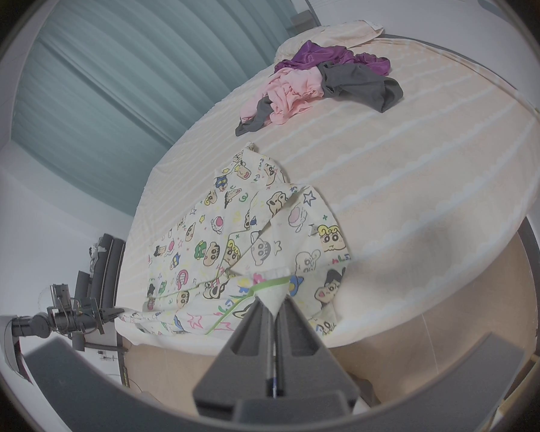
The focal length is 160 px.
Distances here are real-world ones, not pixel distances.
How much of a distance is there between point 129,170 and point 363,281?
7.625 ft

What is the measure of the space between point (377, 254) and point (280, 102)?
0.41 m

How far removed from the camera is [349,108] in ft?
0.97

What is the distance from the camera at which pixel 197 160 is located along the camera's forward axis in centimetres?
62.7

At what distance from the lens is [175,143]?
1166 mm

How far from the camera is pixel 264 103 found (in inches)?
15.46

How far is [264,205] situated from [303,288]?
152 millimetres

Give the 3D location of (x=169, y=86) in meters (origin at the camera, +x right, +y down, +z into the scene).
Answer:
(-0.903, -1.160, 0.995)

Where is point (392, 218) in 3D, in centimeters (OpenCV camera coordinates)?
(16.2, 0.4, 17.6)

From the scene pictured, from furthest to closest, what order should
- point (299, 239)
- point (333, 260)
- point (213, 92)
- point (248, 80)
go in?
point (213, 92) > point (248, 80) > point (299, 239) > point (333, 260)

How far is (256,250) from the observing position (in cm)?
26.5

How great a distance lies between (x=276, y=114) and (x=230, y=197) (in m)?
0.27

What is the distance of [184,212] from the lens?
0.48 metres

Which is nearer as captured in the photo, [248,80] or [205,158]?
[205,158]

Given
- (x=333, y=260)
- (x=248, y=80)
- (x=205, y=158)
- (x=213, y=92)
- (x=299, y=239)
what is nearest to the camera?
(x=333, y=260)

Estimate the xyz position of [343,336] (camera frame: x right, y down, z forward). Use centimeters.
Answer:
(9.4, 15.3, 15.8)

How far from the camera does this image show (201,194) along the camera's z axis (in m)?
0.46

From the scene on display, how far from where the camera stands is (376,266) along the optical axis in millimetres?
165

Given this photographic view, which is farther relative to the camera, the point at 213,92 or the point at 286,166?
the point at 213,92

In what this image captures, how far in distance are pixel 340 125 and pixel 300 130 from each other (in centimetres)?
9.8

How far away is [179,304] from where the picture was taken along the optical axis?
0.30 metres

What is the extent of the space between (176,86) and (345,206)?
1.69m
